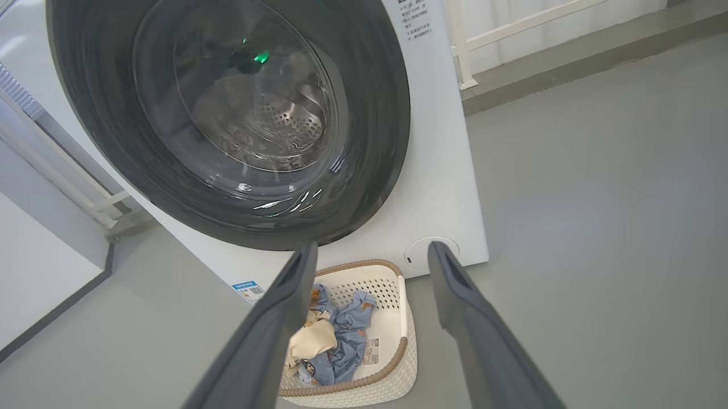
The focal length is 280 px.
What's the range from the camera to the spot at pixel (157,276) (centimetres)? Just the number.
108.0
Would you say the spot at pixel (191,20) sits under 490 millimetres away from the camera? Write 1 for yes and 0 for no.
1
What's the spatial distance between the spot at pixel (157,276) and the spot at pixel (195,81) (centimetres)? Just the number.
100.3
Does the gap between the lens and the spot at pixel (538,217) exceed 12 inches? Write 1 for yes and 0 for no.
1
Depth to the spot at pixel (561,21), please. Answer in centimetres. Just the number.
104.2
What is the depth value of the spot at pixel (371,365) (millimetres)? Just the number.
483
